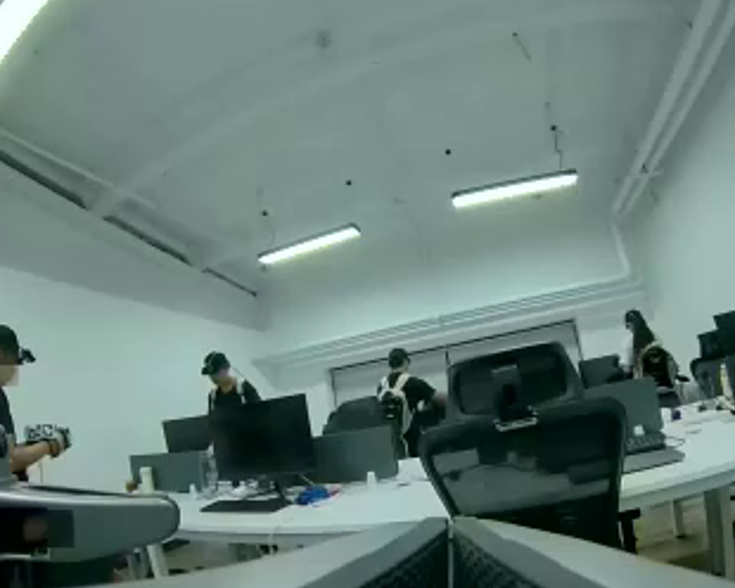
The nearer to the camera, of point column 539, row 200 and the table near column 731, row 444, is the table near column 731, row 444.
The Euclidean distance from point column 399, row 216 to the table near column 731, row 444 measures four hundred eighteen centimetres.
The distance from the camera to point column 539, row 209 is four hundred twenty-four centimetres.
In camera coordinates, point column 480, row 439 has a depth of seventy-six centimetres.
distance from point column 205, row 79 to point column 620, row 276 is roughly four hundred sixty-one centimetres
